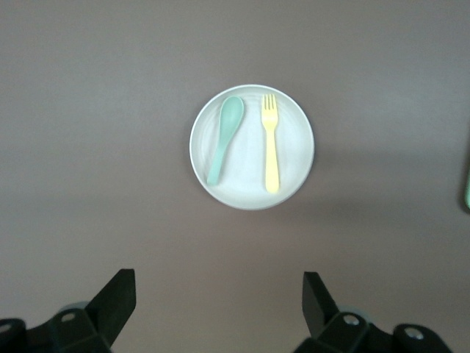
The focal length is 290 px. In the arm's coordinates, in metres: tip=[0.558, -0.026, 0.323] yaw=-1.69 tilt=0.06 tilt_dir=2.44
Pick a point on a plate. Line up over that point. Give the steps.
Plate: at (240, 189)
Where the gripper would land: (237, 189)
Error right in the picture ≈ 0.005 m
Error up in the picture ≈ 0.001 m
Picture right, in the arm's axes = (cos(yaw), sin(yaw)) = (cos(-1.69), sin(-1.69)) = (-0.119, -0.993)
Picture up, in the arm's axes = (-sin(yaw), cos(yaw)) = (0.993, -0.119)
Move = error right × picture right + error up × picture up = 0.005 × (-0.119, -0.993) + 0.001 × (0.993, -0.119) = (0.000, -0.005) m
Goal = tip + move = (0.558, -0.026) + (0.000, -0.005) = (0.558, -0.031) m
Distance to move = √(0.000² + (-0.005)²) = 0.005 m
Lined up before moving (within 0.02 m)? 0.005 < 0.02, so yes
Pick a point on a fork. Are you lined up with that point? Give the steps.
Fork: at (269, 118)
Where the gripper would land: (237, 189)
Error right in the picture ≈ 0.054 m
Error up in the picture ≈ 0.118 m
Picture right, in the arm's axes = (cos(yaw), sin(yaw)) = (cos(-1.69), sin(-1.69)) = (-0.119, -0.993)
Picture up, in the arm's axes = (-sin(yaw), cos(yaw)) = (0.993, -0.119)
Move = error right × picture right + error up × picture up = 0.054 × (-0.119, -0.993) + 0.118 × (0.993, -0.119) = (0.111, -0.068) m
Goal = tip + move = (0.558, -0.026) + (0.111, -0.068) = (0.669, -0.094) m
Distance to move = √(0.111² + (-0.068)²) = 0.130 m
Lined up (within 0.02 m)? 0.130 ≥ 0.02, so no
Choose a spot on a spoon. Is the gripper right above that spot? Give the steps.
Spoon: at (232, 108)
Where the gripper would land: (237, 189)
Error right in the picture ≈ -0.005 m
Error up in the picture ≈ 0.134 m
Picture right, in the arm's axes = (cos(yaw), sin(yaw)) = (cos(-1.69), sin(-1.69)) = (-0.119, -0.993)
Picture up, in the arm's axes = (-sin(yaw), cos(yaw)) = (0.993, -0.119)
Move = error right × picture right + error up × picture up = -0.005 × (-0.119, -0.993) + 0.134 × (0.993, -0.119) = (0.134, -0.011) m
Goal = tip + move = (0.558, -0.026) + (0.134, -0.011) = (0.692, -0.037) m
Distance to move = √(0.134² + (-0.011)²) = 0.134 m
Lined up (within 0.02 m)? 0.134 ≥ 0.02, so no
